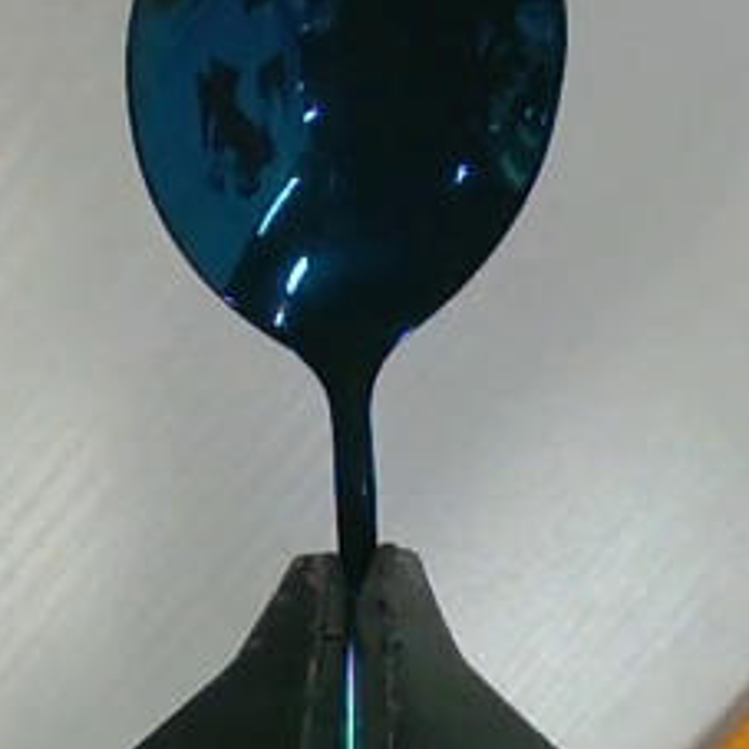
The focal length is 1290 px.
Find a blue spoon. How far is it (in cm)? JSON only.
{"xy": [348, 4], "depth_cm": 12.8}
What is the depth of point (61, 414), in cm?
25.1
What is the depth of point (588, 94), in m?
0.244
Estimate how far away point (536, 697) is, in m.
0.275
